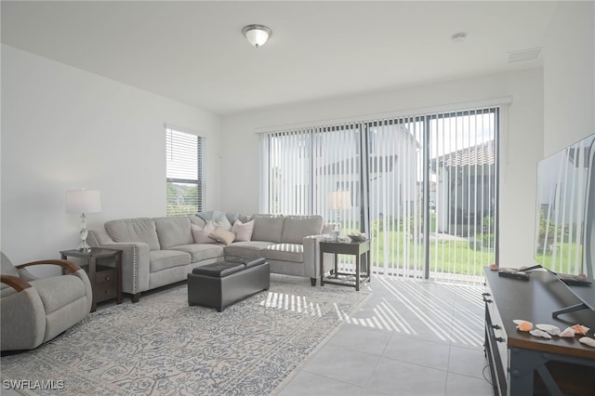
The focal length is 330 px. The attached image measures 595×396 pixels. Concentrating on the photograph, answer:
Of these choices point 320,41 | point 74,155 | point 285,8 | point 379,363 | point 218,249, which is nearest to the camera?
point 379,363

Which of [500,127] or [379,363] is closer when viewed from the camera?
[379,363]

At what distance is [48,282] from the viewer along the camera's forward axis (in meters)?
2.69

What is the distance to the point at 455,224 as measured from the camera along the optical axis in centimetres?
452

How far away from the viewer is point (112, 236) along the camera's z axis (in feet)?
13.7

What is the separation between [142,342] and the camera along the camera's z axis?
2695 millimetres

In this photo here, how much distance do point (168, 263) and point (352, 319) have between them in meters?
2.36

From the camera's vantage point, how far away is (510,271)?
7.47ft

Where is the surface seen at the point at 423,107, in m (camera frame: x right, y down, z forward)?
(1.82, -1.31, 4.72)

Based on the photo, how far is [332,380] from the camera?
2.13m

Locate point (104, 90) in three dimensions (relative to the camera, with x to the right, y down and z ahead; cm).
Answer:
(-261, -145, 442)

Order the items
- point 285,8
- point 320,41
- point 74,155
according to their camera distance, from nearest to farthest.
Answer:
point 285,8
point 320,41
point 74,155

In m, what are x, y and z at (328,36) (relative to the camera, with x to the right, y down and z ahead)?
(0.31, -1.63, 3.29)

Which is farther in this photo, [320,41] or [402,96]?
[402,96]

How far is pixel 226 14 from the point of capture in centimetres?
290

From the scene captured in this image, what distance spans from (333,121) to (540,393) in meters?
4.56

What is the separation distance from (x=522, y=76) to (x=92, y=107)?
5559mm

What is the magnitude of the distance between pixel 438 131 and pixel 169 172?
428cm

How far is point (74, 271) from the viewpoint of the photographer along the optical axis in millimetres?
3039

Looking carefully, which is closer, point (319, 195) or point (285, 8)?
point (285, 8)

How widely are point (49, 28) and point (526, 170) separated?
5.53 metres

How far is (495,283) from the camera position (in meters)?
2.04

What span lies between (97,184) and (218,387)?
3.42 metres
